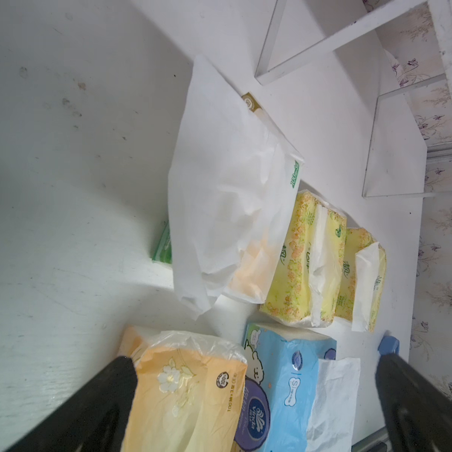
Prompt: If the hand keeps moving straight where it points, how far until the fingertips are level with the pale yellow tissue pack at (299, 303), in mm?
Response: ~122 mm

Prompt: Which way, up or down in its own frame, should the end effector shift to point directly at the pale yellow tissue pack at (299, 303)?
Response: down

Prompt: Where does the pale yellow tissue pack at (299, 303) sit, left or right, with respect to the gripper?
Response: right

